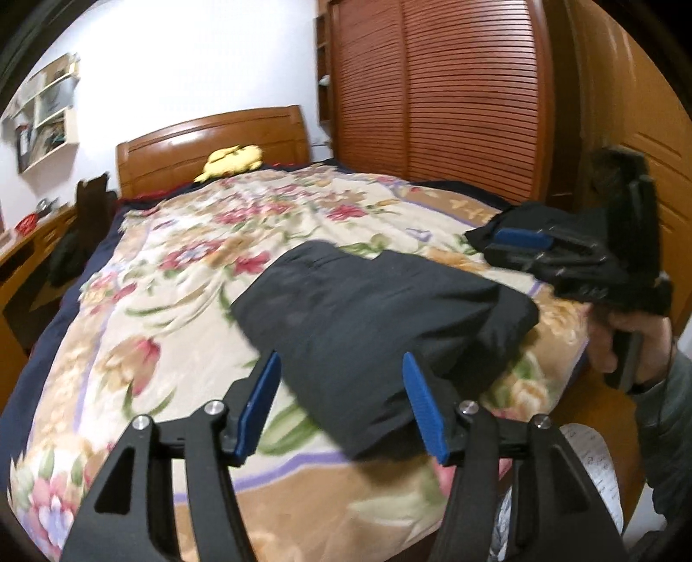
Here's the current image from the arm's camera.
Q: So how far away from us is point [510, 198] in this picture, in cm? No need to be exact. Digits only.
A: 80
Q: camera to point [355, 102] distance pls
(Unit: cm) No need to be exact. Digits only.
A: 137
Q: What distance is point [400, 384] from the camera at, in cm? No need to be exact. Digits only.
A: 18
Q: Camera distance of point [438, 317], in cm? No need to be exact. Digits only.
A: 20
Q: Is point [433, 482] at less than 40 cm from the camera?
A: yep
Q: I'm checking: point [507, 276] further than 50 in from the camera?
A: nope
